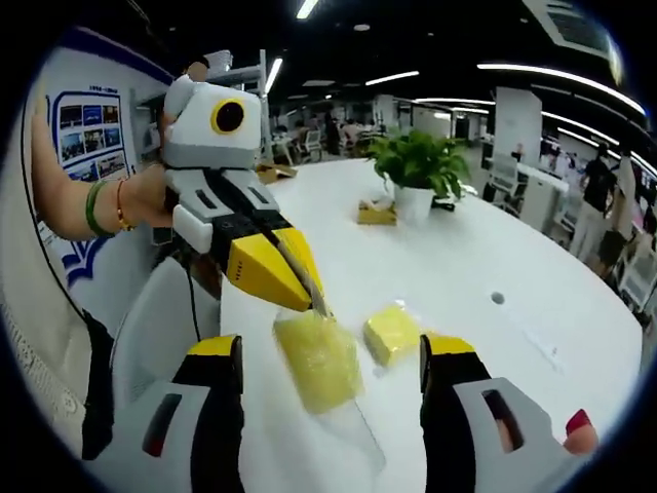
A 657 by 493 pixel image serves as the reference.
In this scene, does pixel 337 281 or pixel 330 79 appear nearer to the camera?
pixel 337 281

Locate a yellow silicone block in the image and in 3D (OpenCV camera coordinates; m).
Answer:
(318,362), at (-0.006, 0.065, 0.105)

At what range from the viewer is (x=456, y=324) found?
364 millimetres

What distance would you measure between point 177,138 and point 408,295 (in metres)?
0.481

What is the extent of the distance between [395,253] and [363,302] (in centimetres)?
21.0

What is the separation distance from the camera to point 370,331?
345mm

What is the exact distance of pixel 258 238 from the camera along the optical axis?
113 millimetres

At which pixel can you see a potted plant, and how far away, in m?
(415,164), 0.595 m

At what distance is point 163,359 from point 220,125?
13.86 inches

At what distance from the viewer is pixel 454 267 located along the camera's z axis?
0.515 metres

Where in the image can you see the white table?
(534,257)

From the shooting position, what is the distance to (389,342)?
1.020 ft

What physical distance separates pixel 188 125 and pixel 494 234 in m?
0.886

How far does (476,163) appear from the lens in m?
4.135

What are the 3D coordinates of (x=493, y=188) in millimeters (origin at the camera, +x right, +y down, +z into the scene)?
(2559, -854, 2633)

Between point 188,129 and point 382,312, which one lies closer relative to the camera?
point 188,129

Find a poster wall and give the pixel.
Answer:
(90,129)

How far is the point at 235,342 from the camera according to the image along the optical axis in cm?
9.3

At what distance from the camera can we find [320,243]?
25.96 inches

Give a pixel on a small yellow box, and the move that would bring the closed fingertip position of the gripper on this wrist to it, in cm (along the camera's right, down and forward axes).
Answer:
(377,214), offset (14.7, -15.3, 59.4)

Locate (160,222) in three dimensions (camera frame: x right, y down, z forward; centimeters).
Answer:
(-16.8, -2.0, 16.5)
